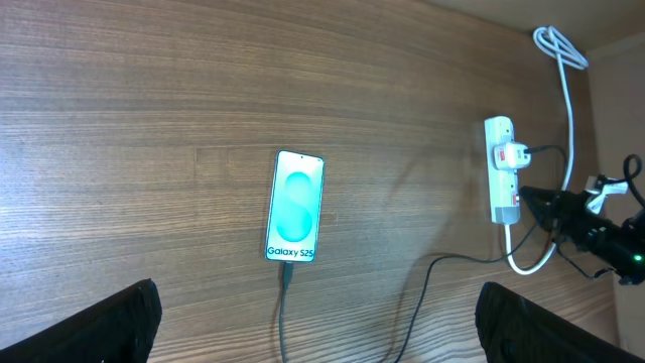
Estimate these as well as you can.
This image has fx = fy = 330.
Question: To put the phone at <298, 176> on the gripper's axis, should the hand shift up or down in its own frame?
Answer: down

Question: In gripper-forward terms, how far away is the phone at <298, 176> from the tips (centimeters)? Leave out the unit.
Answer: 33.4

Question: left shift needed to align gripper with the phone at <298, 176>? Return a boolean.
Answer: True

